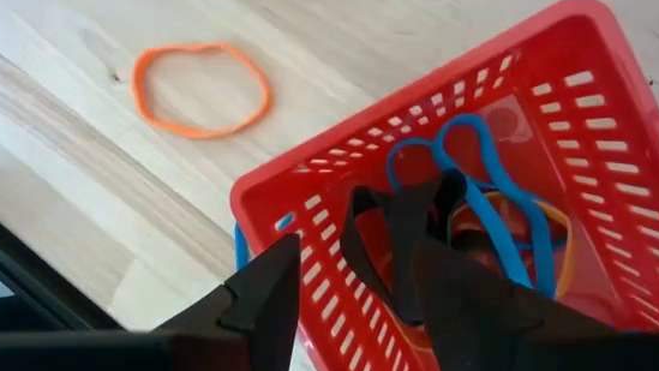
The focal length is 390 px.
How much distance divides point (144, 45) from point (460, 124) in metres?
0.150

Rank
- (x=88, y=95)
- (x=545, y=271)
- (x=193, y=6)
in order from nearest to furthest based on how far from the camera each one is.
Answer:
(x=545, y=271)
(x=193, y=6)
(x=88, y=95)

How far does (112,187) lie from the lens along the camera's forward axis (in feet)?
0.672

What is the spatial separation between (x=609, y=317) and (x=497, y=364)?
121mm

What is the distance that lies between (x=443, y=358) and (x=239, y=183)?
2.98 inches

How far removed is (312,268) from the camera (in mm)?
148

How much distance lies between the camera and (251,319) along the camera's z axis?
0.061 m

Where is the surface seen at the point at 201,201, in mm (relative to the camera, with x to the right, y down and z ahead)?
(-64, 8, 192)

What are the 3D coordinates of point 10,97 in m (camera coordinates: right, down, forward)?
(-0.178, -0.049, 0.212)

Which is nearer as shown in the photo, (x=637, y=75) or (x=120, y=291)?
(x=637, y=75)

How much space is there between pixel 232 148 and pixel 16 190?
5.71 inches

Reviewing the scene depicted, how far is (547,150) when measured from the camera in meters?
0.147

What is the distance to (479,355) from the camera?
0.072 meters

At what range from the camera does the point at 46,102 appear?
0.206m

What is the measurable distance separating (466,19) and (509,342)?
125 mm

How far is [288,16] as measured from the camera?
16.5cm

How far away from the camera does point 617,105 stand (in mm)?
99

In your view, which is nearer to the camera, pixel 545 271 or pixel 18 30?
pixel 545 271

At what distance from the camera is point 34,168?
0.217m

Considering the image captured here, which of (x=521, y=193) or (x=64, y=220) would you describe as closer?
(x=521, y=193)

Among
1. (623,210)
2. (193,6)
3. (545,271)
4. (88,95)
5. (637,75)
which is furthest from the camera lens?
(88,95)

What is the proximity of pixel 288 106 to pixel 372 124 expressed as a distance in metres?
0.068

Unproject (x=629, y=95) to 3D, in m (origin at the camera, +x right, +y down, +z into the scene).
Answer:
(0.072, -0.021, 0.093)
